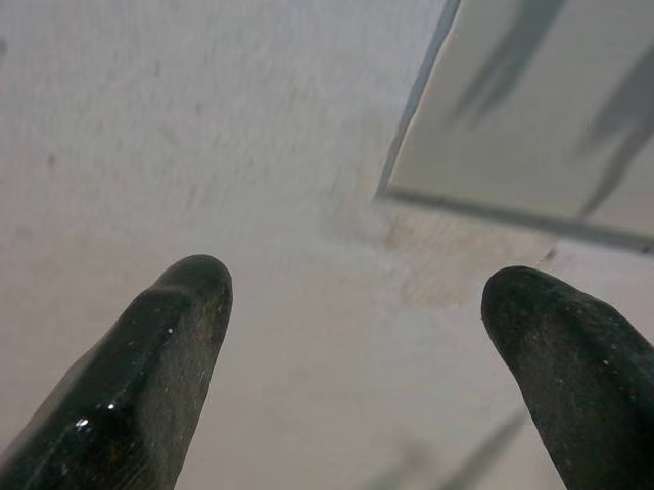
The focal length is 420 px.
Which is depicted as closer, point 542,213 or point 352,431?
point 542,213

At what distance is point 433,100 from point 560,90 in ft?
0.16

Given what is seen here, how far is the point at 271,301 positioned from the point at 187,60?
103 mm

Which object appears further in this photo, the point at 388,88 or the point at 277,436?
the point at 277,436

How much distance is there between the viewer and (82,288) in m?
0.17

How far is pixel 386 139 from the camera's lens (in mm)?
154

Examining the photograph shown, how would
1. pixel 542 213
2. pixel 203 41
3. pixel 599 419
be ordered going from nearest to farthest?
pixel 599 419, pixel 203 41, pixel 542 213

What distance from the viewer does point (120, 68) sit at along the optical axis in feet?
0.41

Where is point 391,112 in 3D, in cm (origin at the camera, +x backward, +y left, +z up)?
(-14.8, -2.1, 4.6)

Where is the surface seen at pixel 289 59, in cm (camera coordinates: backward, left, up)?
(-13.3, 1.3, 5.8)

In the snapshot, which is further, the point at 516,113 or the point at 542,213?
the point at 542,213

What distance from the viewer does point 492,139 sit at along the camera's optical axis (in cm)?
15.9

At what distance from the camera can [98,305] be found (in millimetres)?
171

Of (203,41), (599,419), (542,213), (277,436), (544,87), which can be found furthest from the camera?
(277,436)

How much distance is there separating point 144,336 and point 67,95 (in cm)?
10.0

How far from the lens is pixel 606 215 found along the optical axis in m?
0.19

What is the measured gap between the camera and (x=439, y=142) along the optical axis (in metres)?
0.16

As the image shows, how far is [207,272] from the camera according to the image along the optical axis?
96 mm

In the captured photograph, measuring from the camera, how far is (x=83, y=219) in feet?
0.49

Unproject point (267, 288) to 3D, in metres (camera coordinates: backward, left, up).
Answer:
(-0.183, 0.028, -0.020)

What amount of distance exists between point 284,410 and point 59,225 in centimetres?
14.7

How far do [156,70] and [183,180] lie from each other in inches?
1.45

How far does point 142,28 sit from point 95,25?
1.3cm
